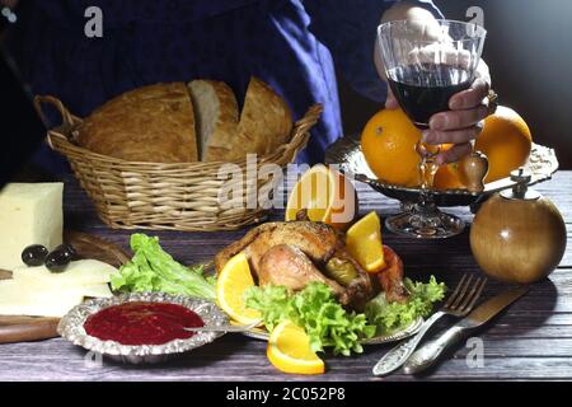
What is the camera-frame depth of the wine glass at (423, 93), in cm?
119.4
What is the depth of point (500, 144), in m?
1.25
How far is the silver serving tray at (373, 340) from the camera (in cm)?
103.4
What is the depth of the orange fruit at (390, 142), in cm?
123.7
